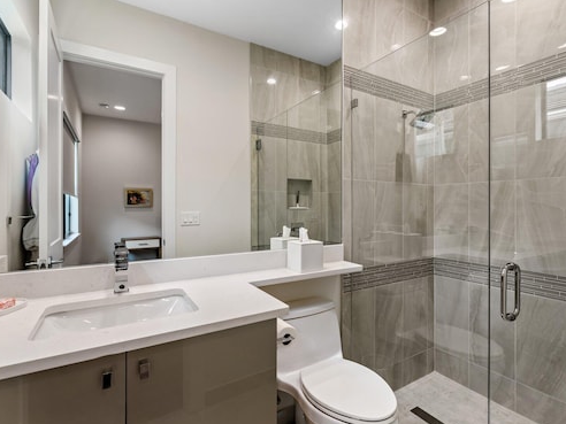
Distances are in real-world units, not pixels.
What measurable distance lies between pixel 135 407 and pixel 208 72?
53.7 inches

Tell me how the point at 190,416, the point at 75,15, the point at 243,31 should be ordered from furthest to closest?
the point at 243,31
the point at 75,15
the point at 190,416

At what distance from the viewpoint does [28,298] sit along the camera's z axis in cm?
119

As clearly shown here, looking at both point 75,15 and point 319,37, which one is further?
point 319,37

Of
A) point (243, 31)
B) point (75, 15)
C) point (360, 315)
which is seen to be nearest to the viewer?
point (75, 15)

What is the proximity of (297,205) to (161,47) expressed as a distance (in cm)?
102

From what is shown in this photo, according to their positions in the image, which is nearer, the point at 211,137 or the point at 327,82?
the point at 211,137

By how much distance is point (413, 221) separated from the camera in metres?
2.04

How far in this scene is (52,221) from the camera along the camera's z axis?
4.06ft

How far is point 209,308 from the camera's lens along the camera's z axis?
1064 mm

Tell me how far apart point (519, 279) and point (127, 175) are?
2075 millimetres

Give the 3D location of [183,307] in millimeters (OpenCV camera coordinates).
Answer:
(-379, 367, 1232)

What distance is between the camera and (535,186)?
1663 millimetres

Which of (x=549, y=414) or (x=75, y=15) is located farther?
(x=549, y=414)

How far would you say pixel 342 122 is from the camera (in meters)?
1.86

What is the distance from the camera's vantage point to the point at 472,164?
75.4 inches

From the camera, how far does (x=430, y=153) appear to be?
80.0 inches

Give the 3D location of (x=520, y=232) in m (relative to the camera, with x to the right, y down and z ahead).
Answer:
(1.39, 0.12, 1.72)

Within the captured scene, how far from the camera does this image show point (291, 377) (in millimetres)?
1441

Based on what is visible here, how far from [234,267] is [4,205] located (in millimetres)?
894

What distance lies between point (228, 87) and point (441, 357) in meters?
2.16

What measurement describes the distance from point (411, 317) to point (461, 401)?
0.55 metres

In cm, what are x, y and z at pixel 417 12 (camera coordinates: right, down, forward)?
(99, -147, 217)
